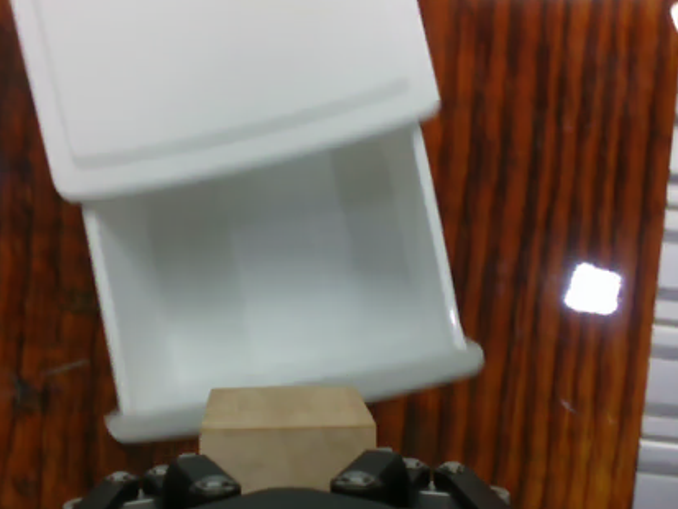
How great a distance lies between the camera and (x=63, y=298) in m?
0.472

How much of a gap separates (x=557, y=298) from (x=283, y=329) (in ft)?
0.586

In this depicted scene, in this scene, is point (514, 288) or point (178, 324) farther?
point (514, 288)

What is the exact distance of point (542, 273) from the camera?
0.485 metres

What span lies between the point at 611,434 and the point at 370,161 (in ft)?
0.776

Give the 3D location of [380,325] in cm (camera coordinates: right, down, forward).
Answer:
(2.5, 4.3, 44.7)

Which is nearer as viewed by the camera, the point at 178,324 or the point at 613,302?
the point at 178,324

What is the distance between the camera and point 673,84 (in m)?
0.487

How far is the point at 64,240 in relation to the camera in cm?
47.2

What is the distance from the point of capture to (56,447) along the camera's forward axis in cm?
47.2

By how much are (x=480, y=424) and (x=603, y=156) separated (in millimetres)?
189

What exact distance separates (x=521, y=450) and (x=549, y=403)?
3.6cm

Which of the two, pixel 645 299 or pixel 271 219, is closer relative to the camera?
pixel 271 219

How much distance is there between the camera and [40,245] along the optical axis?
47.1 cm

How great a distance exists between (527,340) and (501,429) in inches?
2.35

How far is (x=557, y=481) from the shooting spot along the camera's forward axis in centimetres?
48.7

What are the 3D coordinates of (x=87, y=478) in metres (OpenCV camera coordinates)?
(-0.162, 0.145, 0.473)

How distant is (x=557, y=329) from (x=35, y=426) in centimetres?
34.3

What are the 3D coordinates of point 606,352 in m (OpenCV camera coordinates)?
(0.171, 0.063, 0.488)

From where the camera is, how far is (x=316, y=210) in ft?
1.477

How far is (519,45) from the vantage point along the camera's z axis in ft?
1.584
